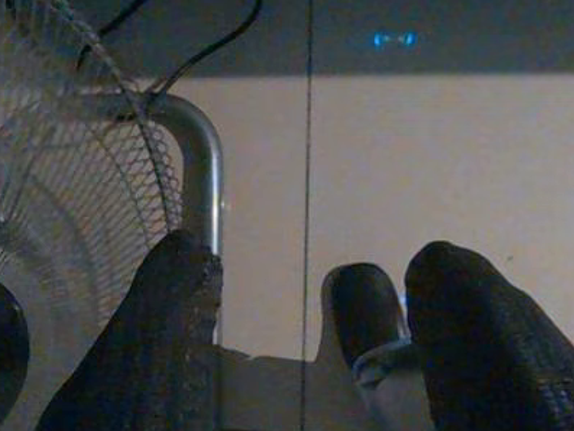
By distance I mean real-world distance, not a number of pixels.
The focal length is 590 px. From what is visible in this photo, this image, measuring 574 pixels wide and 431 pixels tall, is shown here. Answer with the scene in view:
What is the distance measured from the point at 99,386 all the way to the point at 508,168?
1.992ft

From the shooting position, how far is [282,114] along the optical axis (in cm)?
63.1

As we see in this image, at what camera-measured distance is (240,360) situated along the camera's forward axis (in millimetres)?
625

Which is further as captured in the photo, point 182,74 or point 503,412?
point 182,74

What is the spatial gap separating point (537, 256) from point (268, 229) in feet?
0.900

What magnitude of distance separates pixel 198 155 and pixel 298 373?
251 millimetres

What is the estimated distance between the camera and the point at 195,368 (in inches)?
2.89

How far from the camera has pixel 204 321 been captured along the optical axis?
8.3cm

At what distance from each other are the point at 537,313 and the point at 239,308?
56.2cm

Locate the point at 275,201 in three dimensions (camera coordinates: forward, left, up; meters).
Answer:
(0.628, 0.013, 0.014)

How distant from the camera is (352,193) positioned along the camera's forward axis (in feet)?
2.047

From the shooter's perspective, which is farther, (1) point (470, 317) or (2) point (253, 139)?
(2) point (253, 139)

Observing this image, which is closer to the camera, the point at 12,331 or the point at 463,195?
the point at 12,331

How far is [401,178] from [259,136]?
154 millimetres

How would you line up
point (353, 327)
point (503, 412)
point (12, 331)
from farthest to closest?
point (353, 327) > point (12, 331) > point (503, 412)

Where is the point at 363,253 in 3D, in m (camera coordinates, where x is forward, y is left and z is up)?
(0.620, -0.078, -0.040)

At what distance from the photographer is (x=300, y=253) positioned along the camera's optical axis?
62.5 centimetres

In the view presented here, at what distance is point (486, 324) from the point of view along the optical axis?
0.077 meters

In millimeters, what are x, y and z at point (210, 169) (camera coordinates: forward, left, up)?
(612, 80, 46)

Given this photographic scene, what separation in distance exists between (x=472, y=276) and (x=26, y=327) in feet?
0.859

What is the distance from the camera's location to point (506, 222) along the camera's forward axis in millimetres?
613

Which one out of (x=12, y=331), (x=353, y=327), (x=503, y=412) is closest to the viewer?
(x=503, y=412)

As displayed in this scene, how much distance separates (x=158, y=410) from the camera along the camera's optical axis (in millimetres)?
63
